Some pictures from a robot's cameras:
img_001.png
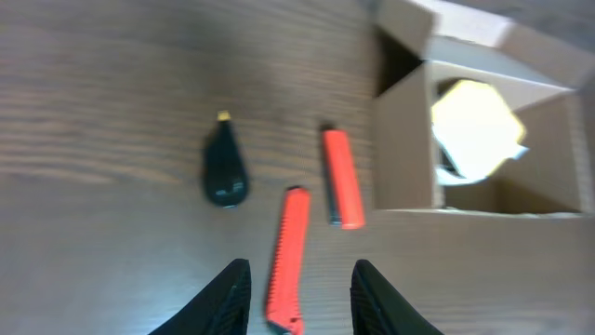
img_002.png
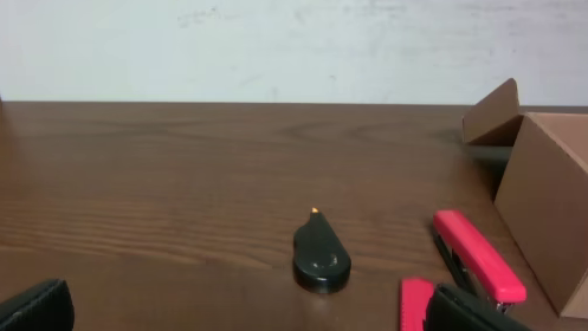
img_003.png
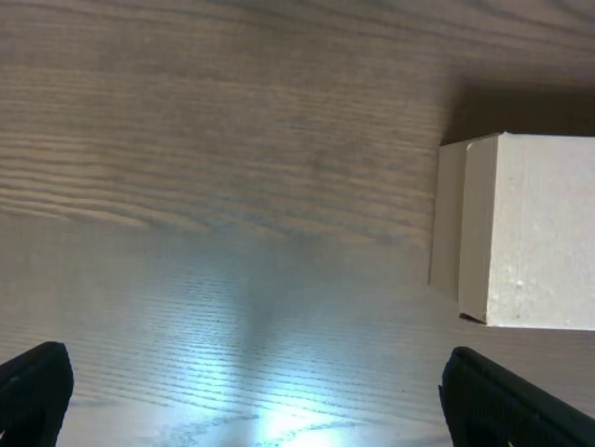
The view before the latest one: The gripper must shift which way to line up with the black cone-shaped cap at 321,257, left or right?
right

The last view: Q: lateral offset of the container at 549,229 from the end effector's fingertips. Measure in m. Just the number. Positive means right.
0.206

